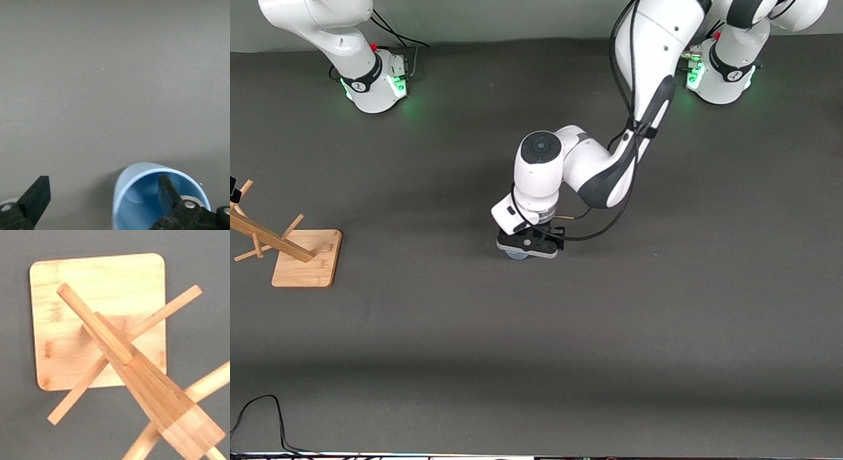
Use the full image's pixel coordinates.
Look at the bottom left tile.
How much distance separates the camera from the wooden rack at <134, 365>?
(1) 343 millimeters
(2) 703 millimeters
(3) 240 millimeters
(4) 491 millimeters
(1) 343 millimeters
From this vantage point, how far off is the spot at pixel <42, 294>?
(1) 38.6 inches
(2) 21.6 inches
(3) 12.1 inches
(2) 21.6 inches
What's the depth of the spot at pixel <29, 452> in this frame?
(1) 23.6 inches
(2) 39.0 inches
(1) 23.6 inches
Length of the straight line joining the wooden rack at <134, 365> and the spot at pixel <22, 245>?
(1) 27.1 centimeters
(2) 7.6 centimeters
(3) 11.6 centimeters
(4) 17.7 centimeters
(1) 27.1 centimeters
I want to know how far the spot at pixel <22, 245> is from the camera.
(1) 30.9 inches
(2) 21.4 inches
(2) 21.4 inches
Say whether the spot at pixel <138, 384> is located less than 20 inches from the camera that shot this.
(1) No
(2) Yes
(2) Yes
